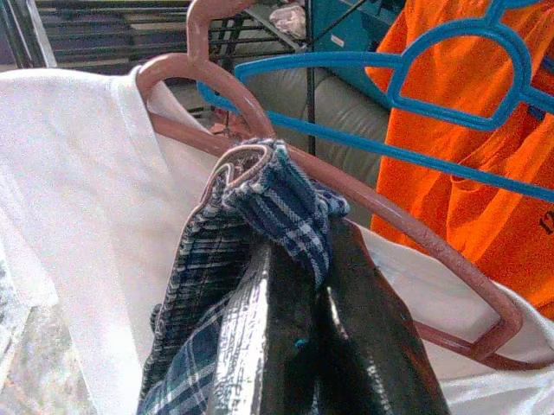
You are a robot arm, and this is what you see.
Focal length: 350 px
<question>Please tell me the depth of the spot at pixel (190, 61) as seen from the camera. [inches] Answer in a sentence.</question>
<answer>The distance from the camera to the spot at pixel (190, 61) is 5.5in.</answer>
<question>Based on this photo, what's the distance between the spot at pixel (198, 345) and the spot at pixel (493, 229) in inches? Answer in a sentence.</question>
<answer>Going straight from the spot at pixel (198, 345) to the spot at pixel (493, 229) covers 16.4in.</answer>
<question>How much distance lies between the spot at pixel (226, 205) and the spot at pixel (158, 61), point to point in inches? Answer in a sentence.</question>
<answer>The distance from the spot at pixel (226, 205) to the spot at pixel (158, 61) is 3.7in.</answer>
<question>Need depth of the spot at pixel (198, 345) from the camera. [inches] Answer in a sentence.</question>
<answer>The camera sees the spot at pixel (198, 345) at a depth of 3.7in.</answer>
<question>Which is the more faraway one, the spot at pixel (441, 344) or the spot at pixel (161, 60)? Answer in a sentence.</question>
<answer>As for the spot at pixel (441, 344) and the spot at pixel (161, 60), the farther away is the spot at pixel (441, 344).</answer>
